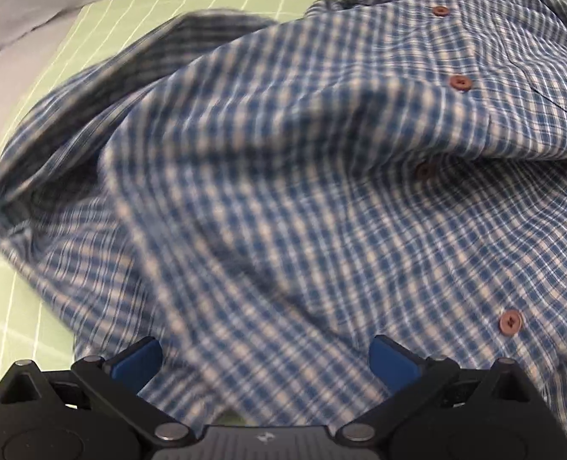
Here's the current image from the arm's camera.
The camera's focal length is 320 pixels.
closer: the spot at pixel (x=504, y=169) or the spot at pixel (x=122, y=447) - The spot at pixel (x=122, y=447).
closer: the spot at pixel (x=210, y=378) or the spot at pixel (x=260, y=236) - The spot at pixel (x=210, y=378).
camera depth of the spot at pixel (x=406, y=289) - 13.5 cm.
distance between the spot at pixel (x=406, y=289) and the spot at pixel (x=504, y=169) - 10.0 cm.
